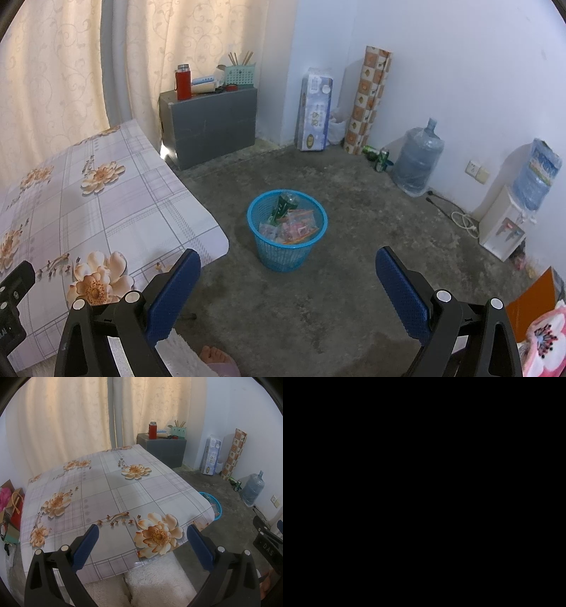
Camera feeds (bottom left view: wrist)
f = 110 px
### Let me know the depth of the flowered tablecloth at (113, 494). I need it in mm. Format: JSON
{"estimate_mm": 327}

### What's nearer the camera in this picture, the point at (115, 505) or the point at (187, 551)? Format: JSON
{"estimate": "point at (115, 505)"}

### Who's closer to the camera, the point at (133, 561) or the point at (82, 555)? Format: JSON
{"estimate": "point at (82, 555)"}

